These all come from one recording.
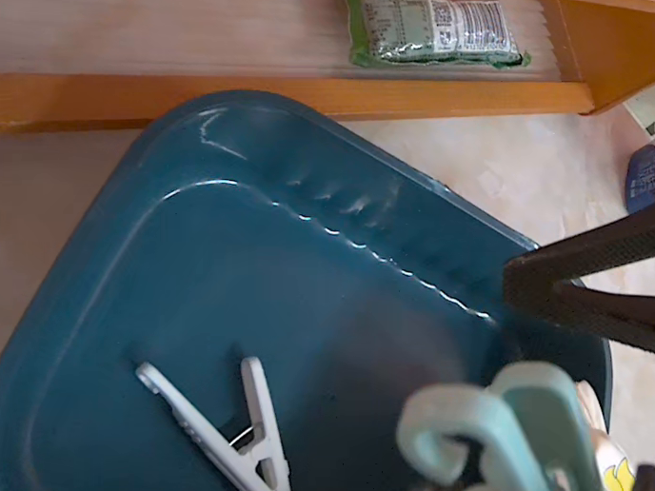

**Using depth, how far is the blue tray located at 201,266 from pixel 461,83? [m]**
0.174 metres

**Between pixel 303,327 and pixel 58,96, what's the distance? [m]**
0.134 metres

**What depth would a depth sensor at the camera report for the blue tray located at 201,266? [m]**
0.316 metres

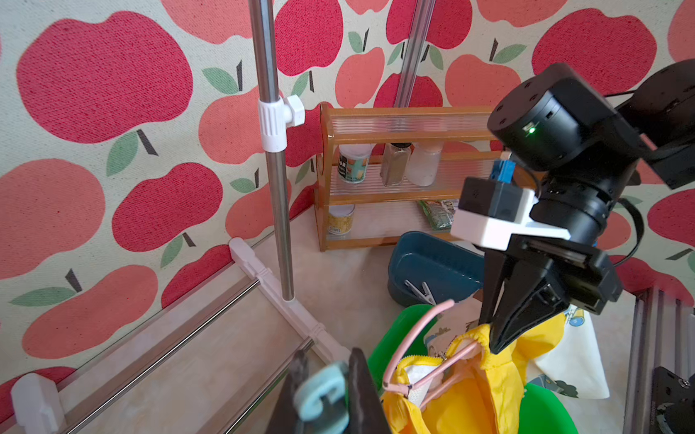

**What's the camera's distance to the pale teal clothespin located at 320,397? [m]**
0.073 metres

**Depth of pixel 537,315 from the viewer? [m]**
0.230 metres

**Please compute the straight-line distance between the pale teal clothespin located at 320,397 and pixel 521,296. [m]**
0.212 metres

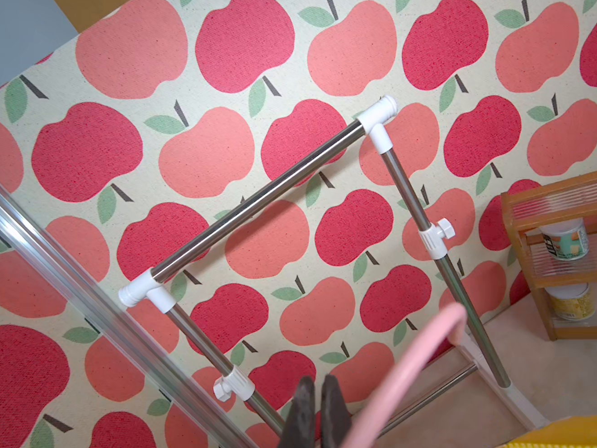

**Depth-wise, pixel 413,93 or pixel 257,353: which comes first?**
Pixel 413,93

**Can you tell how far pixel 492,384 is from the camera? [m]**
0.599 metres

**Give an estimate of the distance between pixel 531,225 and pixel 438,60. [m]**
0.349 metres

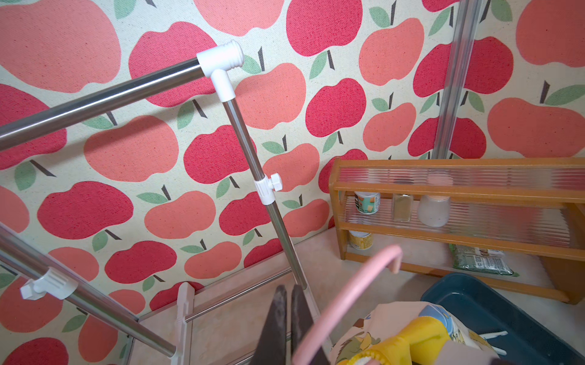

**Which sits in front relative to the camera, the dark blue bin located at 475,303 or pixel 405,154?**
The dark blue bin located at 475,303

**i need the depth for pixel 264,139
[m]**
0.554 metres

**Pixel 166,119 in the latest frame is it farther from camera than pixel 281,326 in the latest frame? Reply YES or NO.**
YES

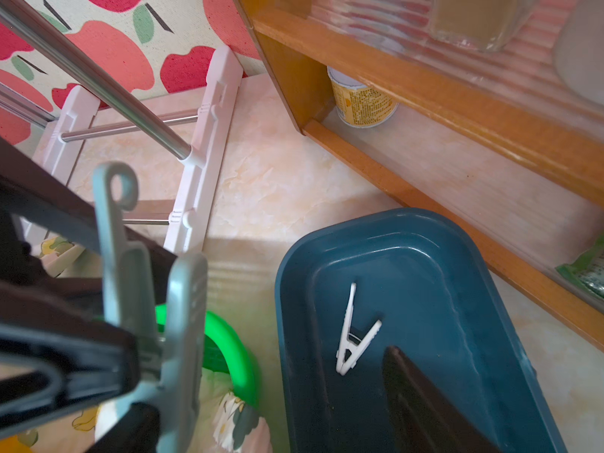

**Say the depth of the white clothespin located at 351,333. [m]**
0.263 metres

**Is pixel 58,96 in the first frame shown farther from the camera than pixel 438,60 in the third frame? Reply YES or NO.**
NO

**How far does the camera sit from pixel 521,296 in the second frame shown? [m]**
0.231 metres

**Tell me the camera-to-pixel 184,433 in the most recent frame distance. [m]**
0.081 metres

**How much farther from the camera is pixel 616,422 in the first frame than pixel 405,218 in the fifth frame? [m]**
0.170 metres

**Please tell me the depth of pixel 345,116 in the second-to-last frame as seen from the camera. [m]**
0.595 metres

